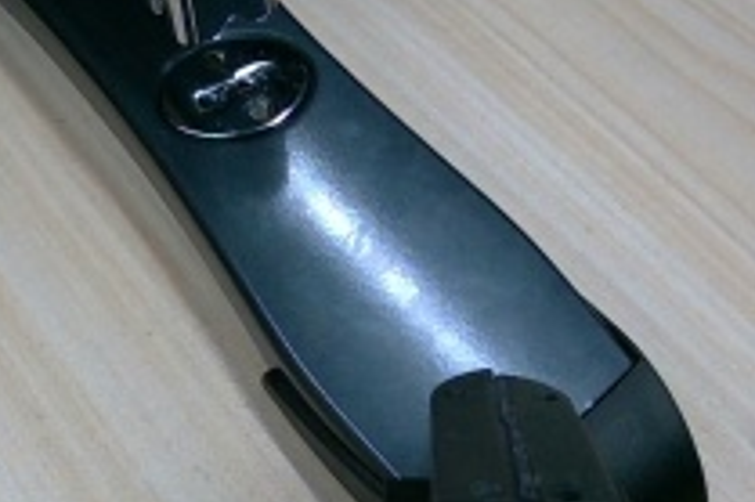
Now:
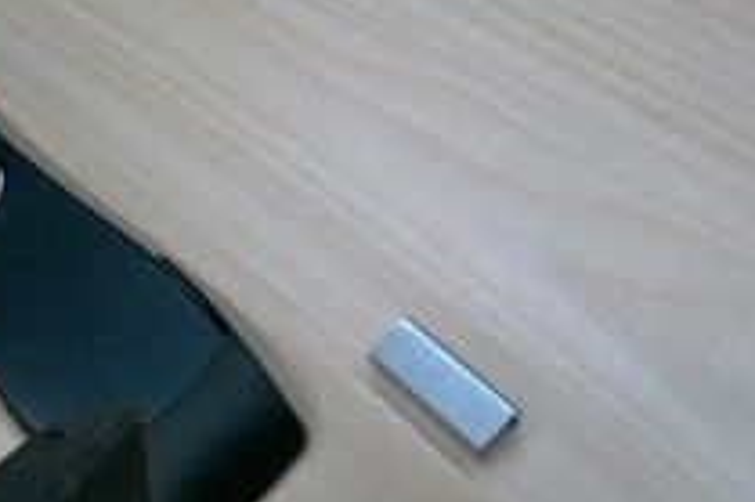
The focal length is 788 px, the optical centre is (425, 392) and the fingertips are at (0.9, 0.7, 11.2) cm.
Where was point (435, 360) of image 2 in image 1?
out of view
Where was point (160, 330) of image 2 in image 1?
[542, 326]
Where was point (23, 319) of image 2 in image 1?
[336, 268]
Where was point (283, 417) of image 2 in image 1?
[694, 477]
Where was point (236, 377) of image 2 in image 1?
[649, 411]
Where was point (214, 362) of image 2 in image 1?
[619, 386]
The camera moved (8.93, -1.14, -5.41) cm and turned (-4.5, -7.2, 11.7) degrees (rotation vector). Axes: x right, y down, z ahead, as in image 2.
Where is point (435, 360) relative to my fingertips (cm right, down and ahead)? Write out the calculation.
Match in image 1: out of view, so can't triangulate
Depth by eye ≈ 17.2 cm
Right of the camera = (x - centre x) * depth / focal length = (435 - 425) * 17.2 / 788 = 0.2 cm
Down from the camera = (y - centre y) * depth / focal length = (360 - 392) * 17.2 / 788 = -0.7 cm
Offset = (right, down, depth) - fingertips = (0.2, -0.7, 17.2) - (0.9, 0.7, 11.2) = (-0.7, -1.4, 6.0) cm
Between the fingers? no
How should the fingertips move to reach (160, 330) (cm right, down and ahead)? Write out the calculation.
Match in image 1: (542, 326)
Lens distortion: small
Corrected for the turn = (542, 326) rotated by (4.5, 7.2, -11.7) degrees = (624, 227)
Parallax in x = 624 - 160 = 464 px
Pixels from centre = 624 - 425 = 199 px
Depth = (focal length * move right - pixels from centre * move ahead) / parallax = (788 * 8.93 - 199 * (-5.41)) / 464 = (7036.84 - (-1076.59)) / 464 = 8113.43 / 464 = 17.5 cm
Right of the camera = (x - centre x) * depth / focal length = (160 - 425) * 17.5 / 788 = -5.9 cm
Down from the camera = (y - centre y) * depth / focal length = (330 - 392) * 17.5 / 788 = -1.4 cm
Offset = (right, down, depth) - fingertips = (-5.9, -1.4, 17.5) - (0.9, 0.7, 11.2) = (-6.8, -2.1, 6.3) cm
Between the fingers? no
